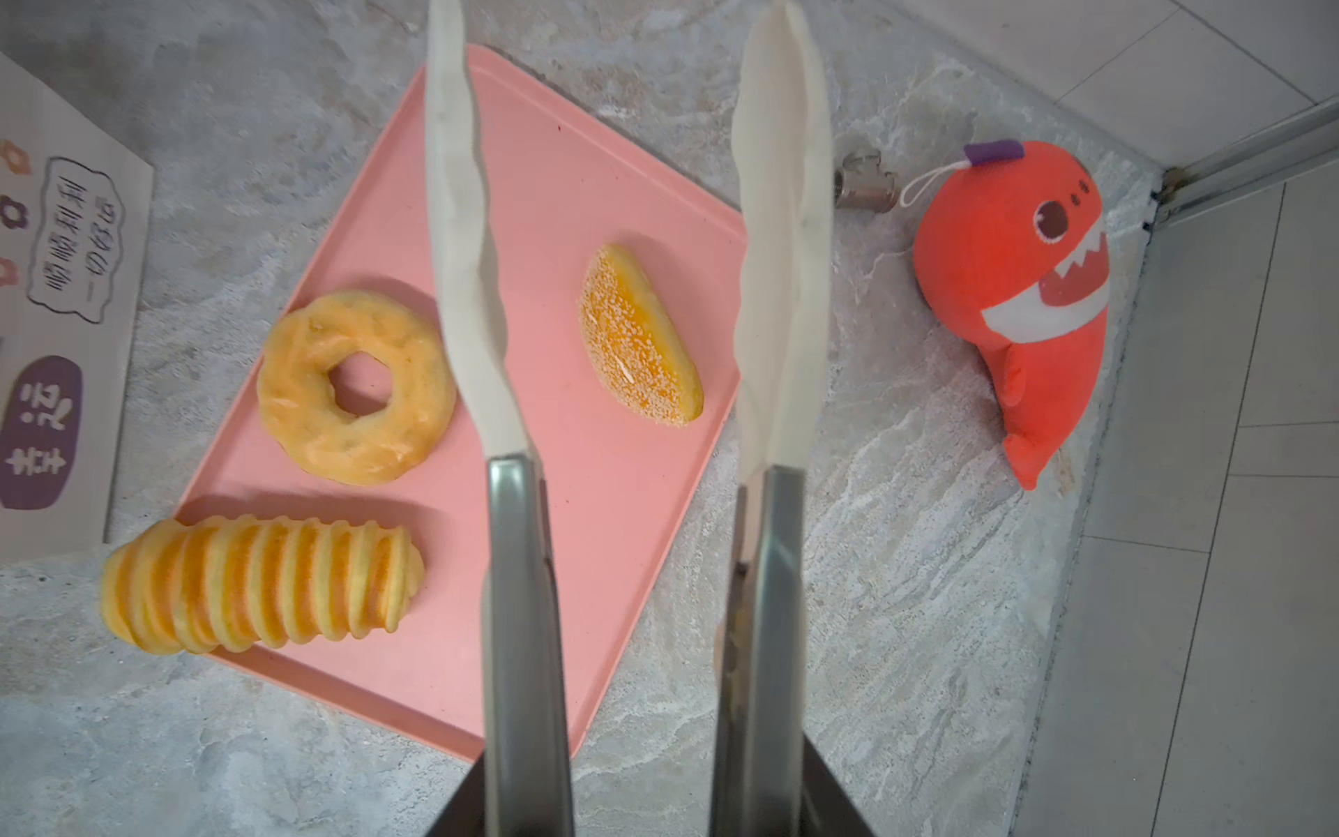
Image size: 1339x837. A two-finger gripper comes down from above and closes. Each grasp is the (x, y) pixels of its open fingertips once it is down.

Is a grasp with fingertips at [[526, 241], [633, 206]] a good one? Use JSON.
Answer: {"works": false, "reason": "misses"}

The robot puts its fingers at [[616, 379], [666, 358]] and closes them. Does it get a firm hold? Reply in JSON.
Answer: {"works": false, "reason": "too_narrow"}

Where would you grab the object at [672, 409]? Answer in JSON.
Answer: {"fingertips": [[584, 384], [678, 322]]}

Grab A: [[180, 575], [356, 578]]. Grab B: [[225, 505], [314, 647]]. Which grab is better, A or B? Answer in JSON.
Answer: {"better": "B", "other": "too_narrow"}

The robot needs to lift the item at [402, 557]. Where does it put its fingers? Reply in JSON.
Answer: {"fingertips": [[287, 497], [287, 657]]}

